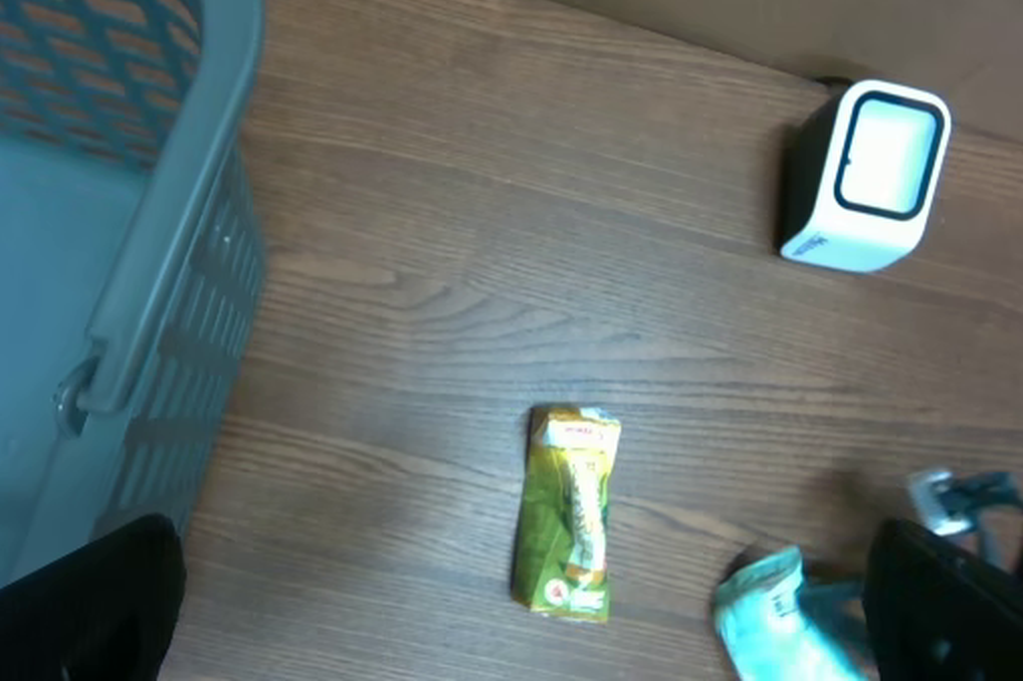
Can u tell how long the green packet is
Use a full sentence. In the real world, the longest dimension of the green packet is about 131 millimeters.
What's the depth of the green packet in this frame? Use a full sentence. Seen from the camera, the green packet lies at a depth of 419 millimeters.
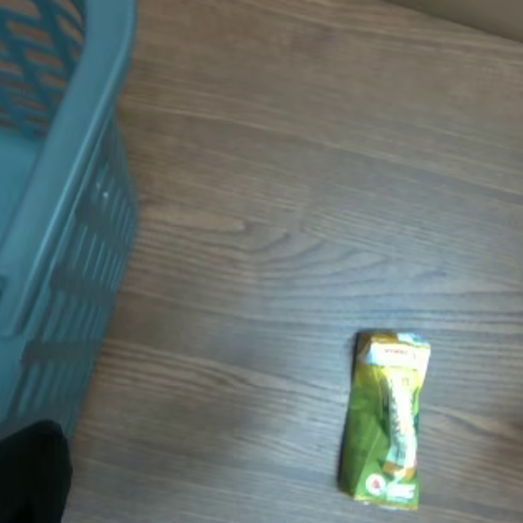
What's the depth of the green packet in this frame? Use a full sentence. Seen from the camera, the green packet lies at a depth of 415 millimeters.
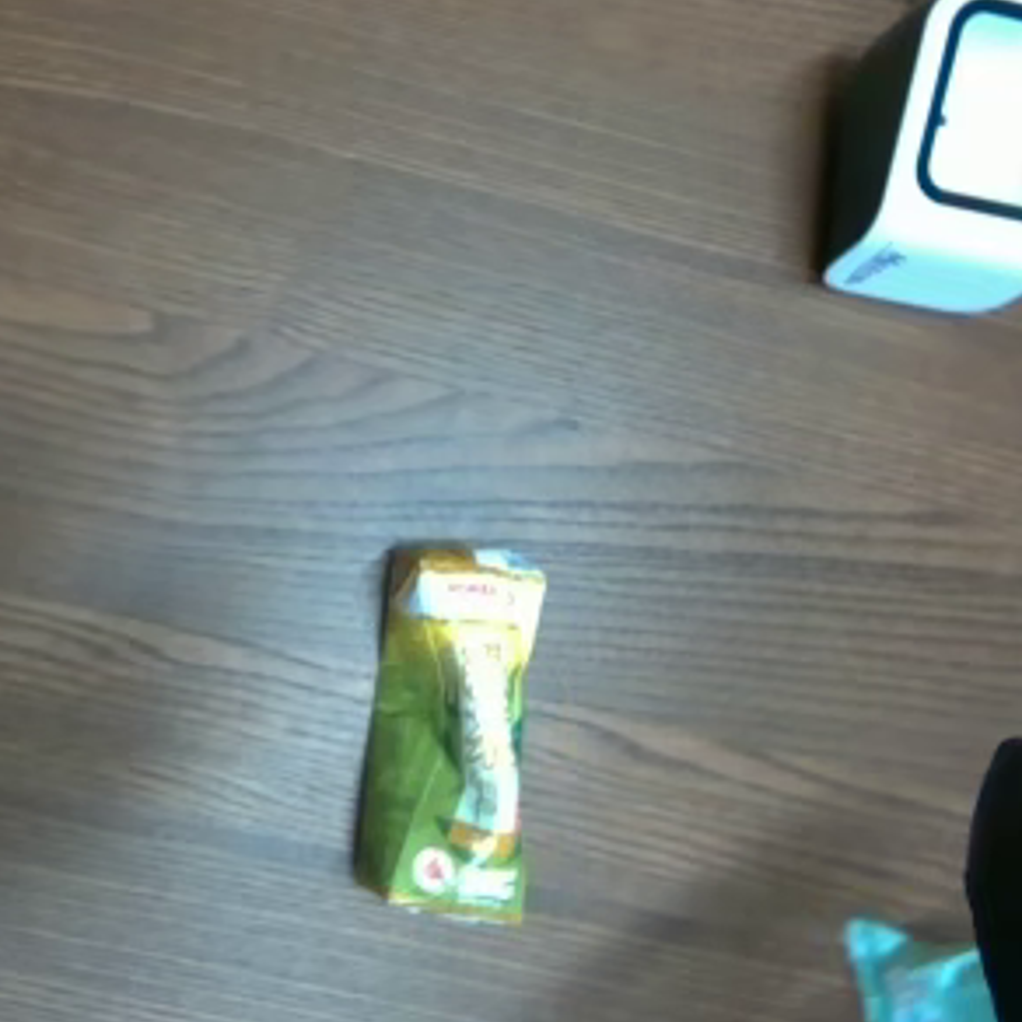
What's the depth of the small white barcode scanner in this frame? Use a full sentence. Seen from the camera, the small white barcode scanner lies at a depth of 466 millimeters.
